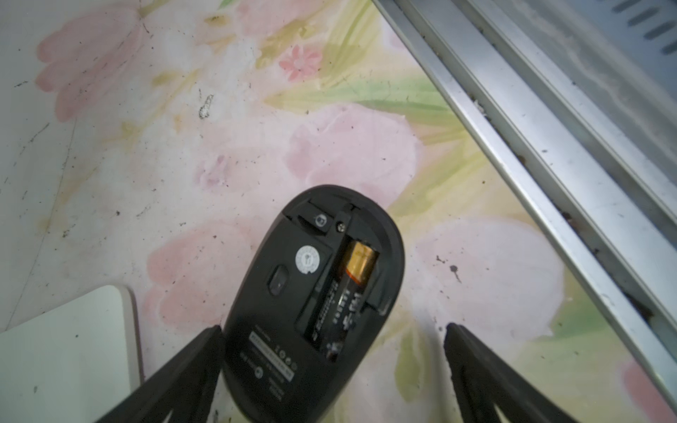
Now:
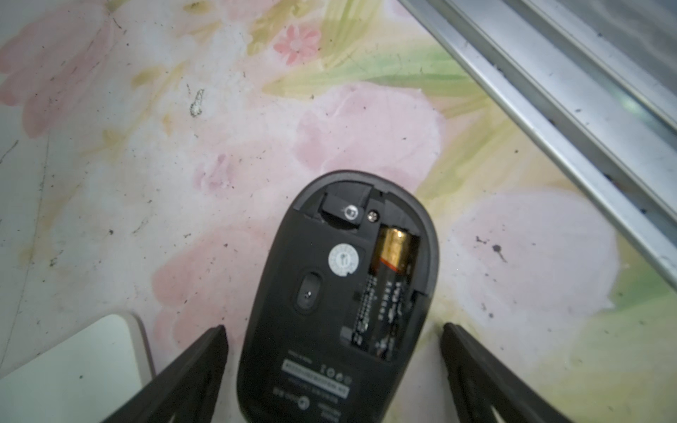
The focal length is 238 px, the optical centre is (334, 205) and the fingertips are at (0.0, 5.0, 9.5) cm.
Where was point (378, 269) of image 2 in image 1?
[340, 276]
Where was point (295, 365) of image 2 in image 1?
[258, 338]
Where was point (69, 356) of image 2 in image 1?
[69, 317]
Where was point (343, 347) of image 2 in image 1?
[295, 335]
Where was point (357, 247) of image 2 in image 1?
[320, 251]
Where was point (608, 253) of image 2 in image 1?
[554, 285]
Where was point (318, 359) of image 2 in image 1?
[274, 339]
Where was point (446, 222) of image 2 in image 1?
[412, 239]
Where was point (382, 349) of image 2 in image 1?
[333, 352]
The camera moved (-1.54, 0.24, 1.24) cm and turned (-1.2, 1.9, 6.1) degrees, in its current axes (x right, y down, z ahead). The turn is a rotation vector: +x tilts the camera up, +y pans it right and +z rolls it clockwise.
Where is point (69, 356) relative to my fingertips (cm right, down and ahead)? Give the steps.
Same point in image 1: (69, 317)
Lens distortion: small, but non-square pixels can throw off triangulation
Estimated depth ≈ 10.8 cm
Right of the camera ≈ -12.1 cm
Down from the camera ≈ 6.4 cm
Offset = (right, down, depth) - fingertips = (-12.1, 6.4, 10.8) - (0.0, 5.0, 9.5) = (-12.1, 1.4, 1.3) cm
Between the fingers? no
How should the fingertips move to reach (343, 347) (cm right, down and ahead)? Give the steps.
Same point in image 1: (295, 335)
Lens distortion: small
Corrected for the turn = (295, 335) rotated by (1.2, -1.9, -6.1) degrees = (301, 333)
Parallax in x = 301 - 343 = -42 px
Pixels from centre = 301 - 334 = -33 px
Depth = (focal length × move right - pixels from centre × move ahead) / parallax = (238 × (-1.54) - (-33) × 1.24) / (-42) = (-366.52 - (-40.92)) / (-42) = -325.6 / (-42) = 7.8 cm
Right of the camera ≈ 0.3 cm
Down from the camera ≈ 4.3 cm
Offset = (right, down, depth) - fingertips = (0.3, 4.3, 7.8) - (0.0, 5.0, 9.5) = (0.3, -0.7, -1.7) cm
Between the fingers? maybe
